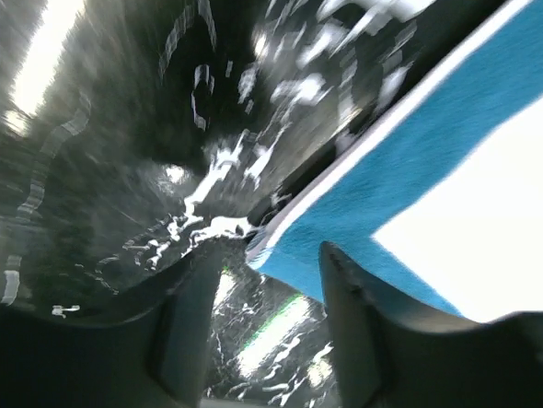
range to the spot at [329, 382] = 0.317 m
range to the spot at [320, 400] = 0.332 m
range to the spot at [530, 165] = 0.202 m
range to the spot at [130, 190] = 0.165 m
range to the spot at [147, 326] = 0.064 m
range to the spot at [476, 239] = 0.230 m
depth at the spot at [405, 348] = 0.053 m
